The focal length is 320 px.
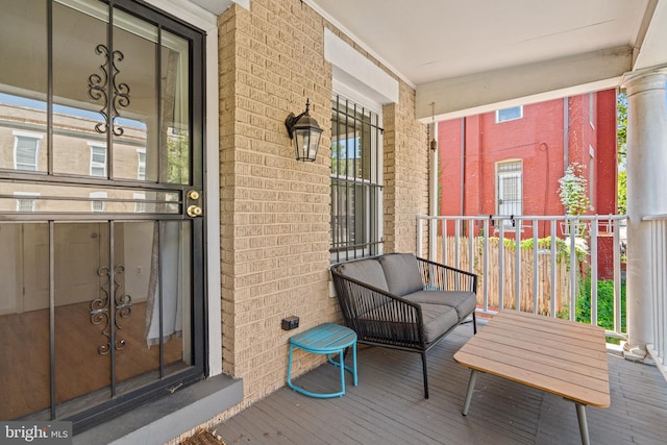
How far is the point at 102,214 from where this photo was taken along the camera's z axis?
1673mm

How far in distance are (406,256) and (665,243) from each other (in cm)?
212

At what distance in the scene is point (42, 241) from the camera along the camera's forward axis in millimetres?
1549

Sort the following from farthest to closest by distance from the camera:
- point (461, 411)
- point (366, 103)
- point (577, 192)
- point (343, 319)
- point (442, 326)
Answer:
point (577, 192) > point (366, 103) > point (343, 319) > point (442, 326) > point (461, 411)

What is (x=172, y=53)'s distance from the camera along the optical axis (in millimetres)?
1997

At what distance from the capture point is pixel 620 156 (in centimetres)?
730

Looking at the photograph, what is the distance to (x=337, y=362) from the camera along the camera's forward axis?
2789mm

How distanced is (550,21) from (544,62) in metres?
0.83

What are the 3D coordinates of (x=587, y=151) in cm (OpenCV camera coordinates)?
(564, -158, 721)

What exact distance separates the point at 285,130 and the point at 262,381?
1788 millimetres

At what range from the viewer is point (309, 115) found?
246 centimetres

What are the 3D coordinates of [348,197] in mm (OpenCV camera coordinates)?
(159, -264, 3418)

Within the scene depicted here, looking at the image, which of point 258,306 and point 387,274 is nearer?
point 258,306

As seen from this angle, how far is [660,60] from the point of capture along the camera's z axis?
279cm

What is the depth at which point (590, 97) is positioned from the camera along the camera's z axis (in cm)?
735

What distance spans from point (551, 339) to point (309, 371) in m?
1.81

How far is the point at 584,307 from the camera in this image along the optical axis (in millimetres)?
6324

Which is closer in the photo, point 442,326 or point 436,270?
point 442,326

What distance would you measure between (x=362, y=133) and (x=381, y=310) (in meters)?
2.02

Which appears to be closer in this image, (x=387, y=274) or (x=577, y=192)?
(x=387, y=274)

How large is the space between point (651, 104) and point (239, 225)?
369cm

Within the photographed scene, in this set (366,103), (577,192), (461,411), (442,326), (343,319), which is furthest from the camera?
(577,192)

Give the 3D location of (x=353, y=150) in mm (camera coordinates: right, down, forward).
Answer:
(219, -775, 3496)
